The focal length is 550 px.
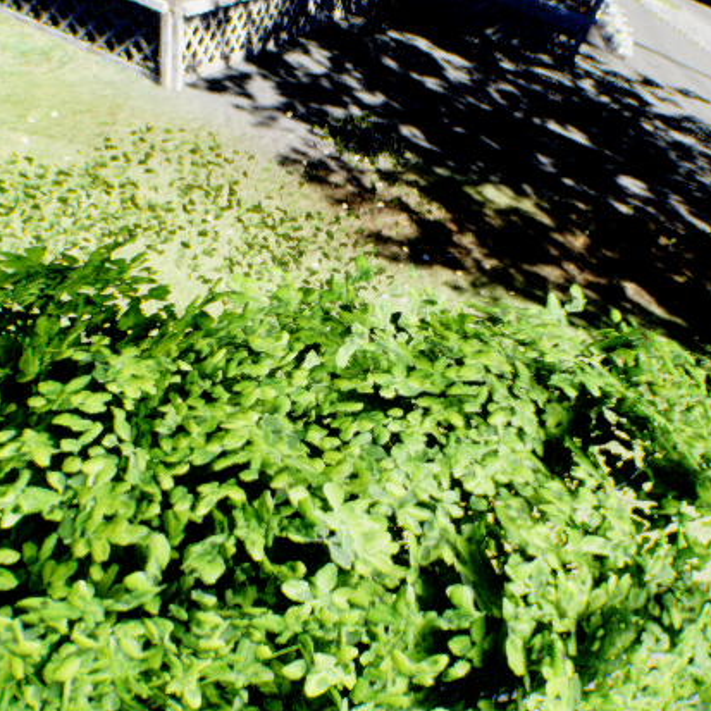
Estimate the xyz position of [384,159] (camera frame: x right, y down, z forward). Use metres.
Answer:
(0.42, -2.82, 7.91)

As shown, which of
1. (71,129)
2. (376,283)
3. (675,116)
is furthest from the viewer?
(675,116)

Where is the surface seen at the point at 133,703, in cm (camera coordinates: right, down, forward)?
(-54, 85, 135)

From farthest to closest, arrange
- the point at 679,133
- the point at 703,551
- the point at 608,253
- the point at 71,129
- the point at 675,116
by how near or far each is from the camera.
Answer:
the point at 675,116
the point at 679,133
the point at 608,253
the point at 71,129
the point at 703,551

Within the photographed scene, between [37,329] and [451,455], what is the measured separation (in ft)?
4.19

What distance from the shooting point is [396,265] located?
20.2 feet

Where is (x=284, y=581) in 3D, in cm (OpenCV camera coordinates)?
(-18, 57, 140)

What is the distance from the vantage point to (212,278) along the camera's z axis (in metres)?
5.24

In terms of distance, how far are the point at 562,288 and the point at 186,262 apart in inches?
173

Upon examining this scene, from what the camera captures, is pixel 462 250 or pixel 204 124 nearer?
pixel 462 250

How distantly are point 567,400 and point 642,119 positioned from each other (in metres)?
13.1

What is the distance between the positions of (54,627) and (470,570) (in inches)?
41.5

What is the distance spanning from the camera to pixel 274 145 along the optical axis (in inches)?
289

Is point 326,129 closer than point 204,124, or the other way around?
point 204,124

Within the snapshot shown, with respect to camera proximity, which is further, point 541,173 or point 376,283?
point 541,173

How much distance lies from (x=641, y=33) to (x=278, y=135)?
64.2 feet

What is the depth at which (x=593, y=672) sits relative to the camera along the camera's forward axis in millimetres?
1582

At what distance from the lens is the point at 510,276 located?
21.7ft

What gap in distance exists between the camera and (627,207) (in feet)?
29.2

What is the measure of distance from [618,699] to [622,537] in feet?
1.84

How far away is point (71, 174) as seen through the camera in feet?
18.7

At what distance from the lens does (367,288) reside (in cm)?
568

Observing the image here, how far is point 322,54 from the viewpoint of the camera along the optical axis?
1023cm
